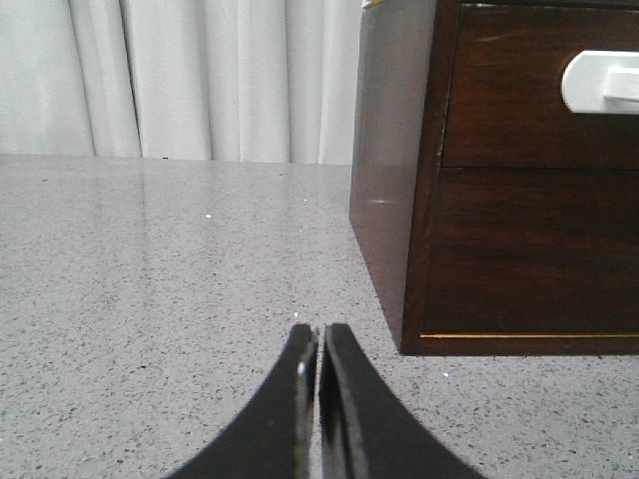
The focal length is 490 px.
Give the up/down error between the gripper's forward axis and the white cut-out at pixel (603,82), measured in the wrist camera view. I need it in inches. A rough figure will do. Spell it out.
Up by two inches
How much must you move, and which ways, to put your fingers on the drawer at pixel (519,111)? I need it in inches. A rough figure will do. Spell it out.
Right by four inches / up by one inch / forward by six inches
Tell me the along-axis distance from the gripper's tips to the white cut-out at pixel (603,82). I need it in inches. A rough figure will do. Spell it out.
Six inches
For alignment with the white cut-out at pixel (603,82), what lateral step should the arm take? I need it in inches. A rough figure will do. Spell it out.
Right by six inches
